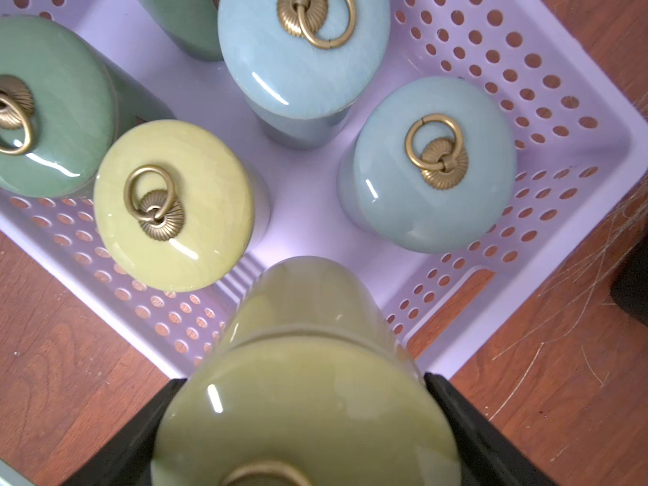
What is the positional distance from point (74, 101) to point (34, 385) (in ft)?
0.805

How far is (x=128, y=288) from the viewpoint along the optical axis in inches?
6.09

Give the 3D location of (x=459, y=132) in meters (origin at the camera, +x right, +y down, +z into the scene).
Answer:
(0.058, -0.044, 0.120)

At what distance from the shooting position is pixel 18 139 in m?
0.114

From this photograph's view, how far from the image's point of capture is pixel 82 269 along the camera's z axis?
5.49 inches

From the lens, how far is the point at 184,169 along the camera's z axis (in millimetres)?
118

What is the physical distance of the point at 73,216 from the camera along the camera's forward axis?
0.531 ft

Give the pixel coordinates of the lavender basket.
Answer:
(604, 105)

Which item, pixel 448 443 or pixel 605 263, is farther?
pixel 605 263

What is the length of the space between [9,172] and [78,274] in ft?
0.172

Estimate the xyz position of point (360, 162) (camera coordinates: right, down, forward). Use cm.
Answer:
(1.7, -3.5, 12.9)

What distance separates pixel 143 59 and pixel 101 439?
299 mm

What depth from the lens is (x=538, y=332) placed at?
242 millimetres

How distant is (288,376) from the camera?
61 mm

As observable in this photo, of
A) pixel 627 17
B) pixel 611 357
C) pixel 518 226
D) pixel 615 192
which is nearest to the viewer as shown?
pixel 615 192

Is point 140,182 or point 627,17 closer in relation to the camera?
point 140,182

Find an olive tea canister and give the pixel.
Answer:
[300, 328]

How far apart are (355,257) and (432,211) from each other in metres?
0.097

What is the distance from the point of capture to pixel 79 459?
232mm
